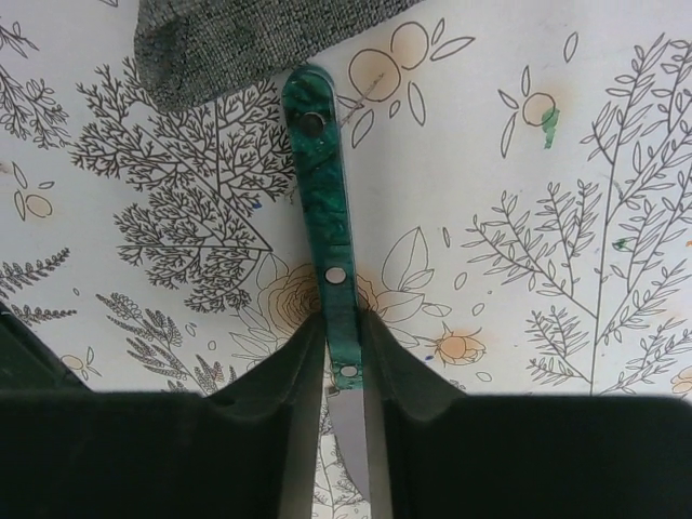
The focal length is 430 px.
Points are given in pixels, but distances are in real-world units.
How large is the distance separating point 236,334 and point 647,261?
0.464ft

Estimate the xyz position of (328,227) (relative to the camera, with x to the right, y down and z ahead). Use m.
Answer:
(-0.005, -0.010, 0.119)

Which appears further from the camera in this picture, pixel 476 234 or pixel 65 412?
pixel 476 234

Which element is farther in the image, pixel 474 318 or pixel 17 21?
pixel 474 318

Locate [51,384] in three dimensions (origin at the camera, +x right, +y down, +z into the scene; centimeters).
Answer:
(-12.3, 5.0, 17.5)

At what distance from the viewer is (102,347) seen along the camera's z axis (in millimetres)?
161

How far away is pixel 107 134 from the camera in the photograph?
0.11 meters

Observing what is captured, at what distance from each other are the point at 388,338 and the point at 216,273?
0.06 meters

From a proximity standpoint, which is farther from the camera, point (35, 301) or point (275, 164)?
point (35, 301)

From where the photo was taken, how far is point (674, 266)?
0.14 meters

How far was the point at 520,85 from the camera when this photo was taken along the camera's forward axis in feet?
0.33

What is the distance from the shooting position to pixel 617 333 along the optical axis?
0.16m

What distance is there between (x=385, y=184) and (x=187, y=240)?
62mm

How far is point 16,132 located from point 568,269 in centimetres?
16.4

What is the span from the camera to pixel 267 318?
15.1 centimetres

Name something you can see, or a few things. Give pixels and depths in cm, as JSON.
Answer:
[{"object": "green-handled knife", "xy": [328, 215], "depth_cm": 11.7}]

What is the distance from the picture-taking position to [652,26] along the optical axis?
0.307 feet

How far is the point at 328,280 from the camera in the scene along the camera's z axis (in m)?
0.13
